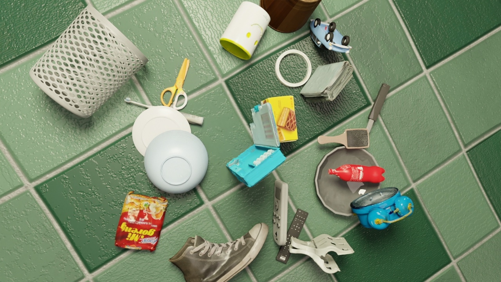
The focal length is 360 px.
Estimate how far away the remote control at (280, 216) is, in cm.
87.2
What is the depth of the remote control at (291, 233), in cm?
91.3
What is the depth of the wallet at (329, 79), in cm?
85.8
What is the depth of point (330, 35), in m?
0.832
